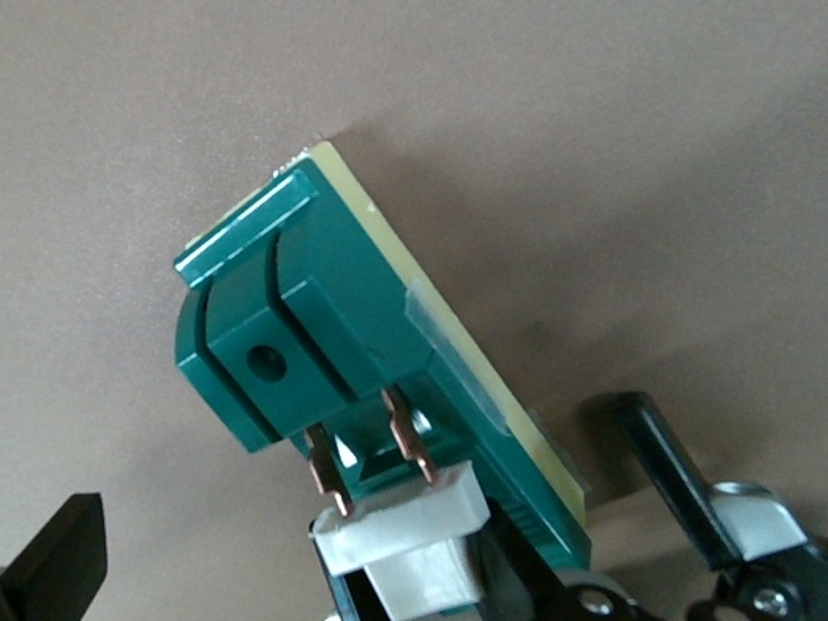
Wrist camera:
Query: The white handle @ (x=425, y=545) is to the right of the end effector, true? Yes or no?
Result: yes
